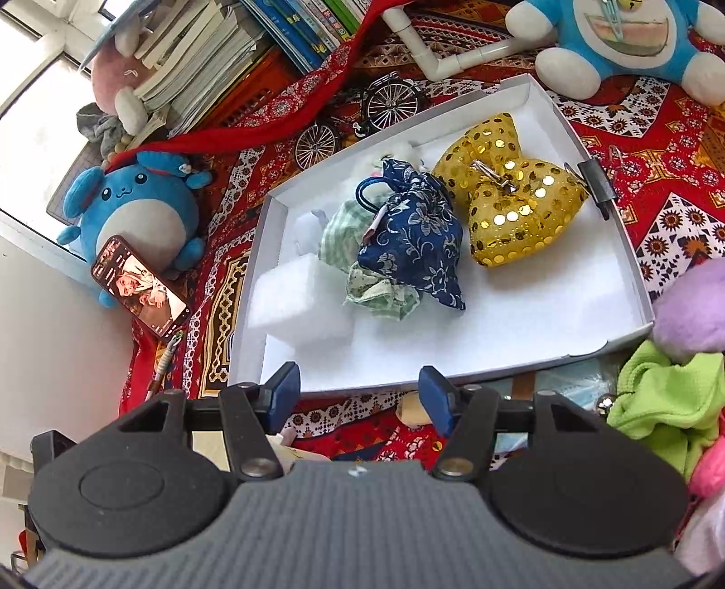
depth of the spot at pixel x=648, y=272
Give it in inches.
5.7
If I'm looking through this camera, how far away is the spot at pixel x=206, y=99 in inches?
14.0
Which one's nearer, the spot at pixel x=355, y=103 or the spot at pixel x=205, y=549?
spot at pixel x=205, y=549
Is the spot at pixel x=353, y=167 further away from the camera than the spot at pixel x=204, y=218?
Nope.
